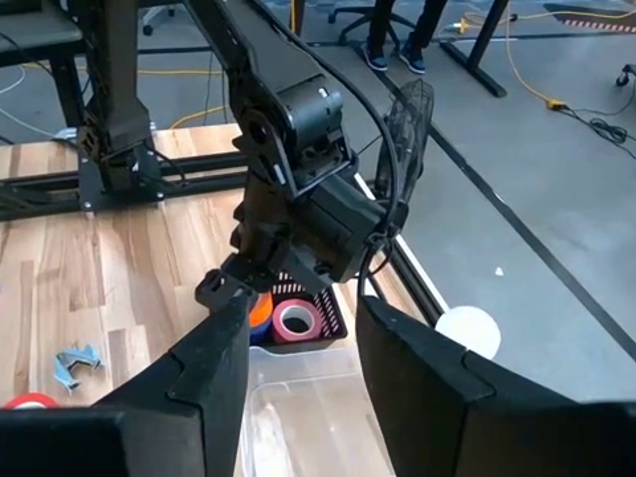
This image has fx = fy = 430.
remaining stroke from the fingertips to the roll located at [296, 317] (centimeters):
38
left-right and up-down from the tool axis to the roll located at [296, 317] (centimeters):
right 2, down 23
